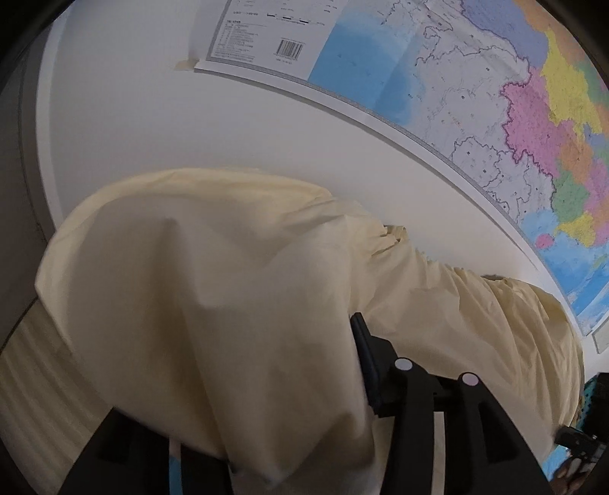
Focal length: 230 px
Question: How far does the spot at 466,305 sit from the wall located at 190,133? (in cm) Number only.
Answer: 36.3

Question: Quick one: the wall located at 190,133 or the spot at 466,305, which is farther out from the camera?
Answer: wall located at 190,133

Question: From where this photo was taken, how far away is the spot at 466,147? (in cm) Number only.
Answer: 17.2

Question: Which of the spot at 382,372 and the spot at 146,120 is at the front, depth-wise?
Answer: spot at 382,372

